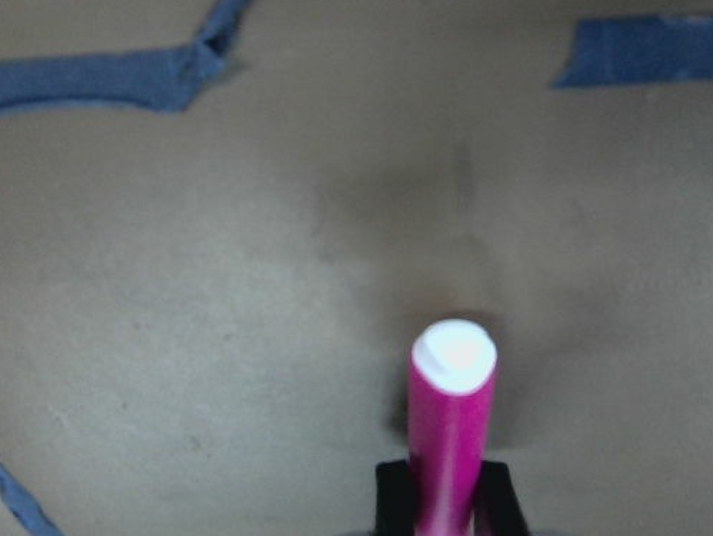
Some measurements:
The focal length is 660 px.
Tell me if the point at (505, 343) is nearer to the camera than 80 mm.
no
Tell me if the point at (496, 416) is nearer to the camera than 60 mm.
no
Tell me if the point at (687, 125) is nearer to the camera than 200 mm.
yes
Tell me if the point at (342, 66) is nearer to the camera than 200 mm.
yes
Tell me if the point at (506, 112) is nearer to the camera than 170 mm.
yes
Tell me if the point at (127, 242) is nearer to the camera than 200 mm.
yes
